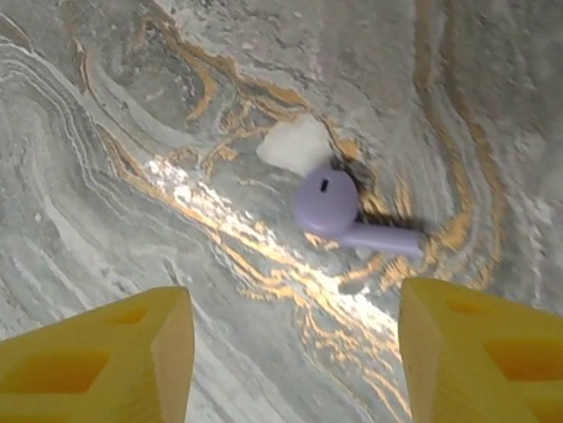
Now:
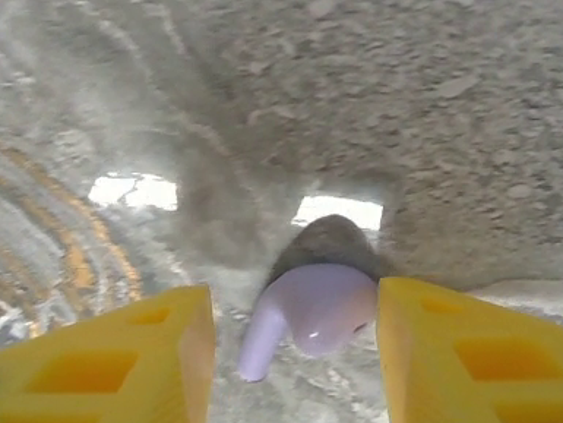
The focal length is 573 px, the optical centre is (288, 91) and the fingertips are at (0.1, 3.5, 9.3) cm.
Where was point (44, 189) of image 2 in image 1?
[478, 163]
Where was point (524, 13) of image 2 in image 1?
out of view
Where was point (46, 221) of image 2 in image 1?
[459, 186]
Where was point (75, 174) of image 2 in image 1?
[512, 165]
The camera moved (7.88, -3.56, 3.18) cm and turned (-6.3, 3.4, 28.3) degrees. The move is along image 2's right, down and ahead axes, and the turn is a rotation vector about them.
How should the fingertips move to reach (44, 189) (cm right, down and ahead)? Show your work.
Match in image 1: (478, 163)
Lens distortion: small
With the camera's turn undone = (478, 163) rotated by (6.3, -3.4, -28.3) degrees = (438, 13)
Parallax in x = 438 - 44 = 394 px
Pixels from centre = 438 - 288 = 150 px
Depth = (focal length · move right - pixels from centre · move ahead) / parallax = (573 · 7.88 - 150 · 3.18) / 394 = (4515.24 - 477) / 394 = 4038.24 / 394 = 10.2 cm
Right of the camera = (x - centre x) · depth / focal length = (44 - 288) · 10.2 / 573 = -4.3 cm
Down from the camera = (y - centre y) · depth / focal length = (189 - 91) · 10.2 / 573 = 1.7 cm
From the fingertips = (right, down, depth) - fingertips = (-4.3, 1.7, 10.2) - (0.1, 3.5, 9.3) = (-4.4, -1.8, 0.9) cm
Is that point where the fingertips would close? no
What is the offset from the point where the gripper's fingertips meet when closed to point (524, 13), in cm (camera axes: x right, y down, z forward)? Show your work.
Match in image 1: out of view, so can't triangulate
Estimated depth ≈ 7.9 cm
Right of the camera = (x - centre x) · depth / focal length = (524 - 288) · 7.9 / 573 = 3.3 cm
Down from the camera = (y - centre y) · depth / focal length = (13 - 91) · 7.9 / 573 = -1.1 cm
From the fingertips = (right, down, depth) - fingertips = (3.3, -1.1, 7.9) - (0.1, 3.5, 9.3) = (3.2, -4.6, -1.4) cm
Is that point where the fingertips would close? no
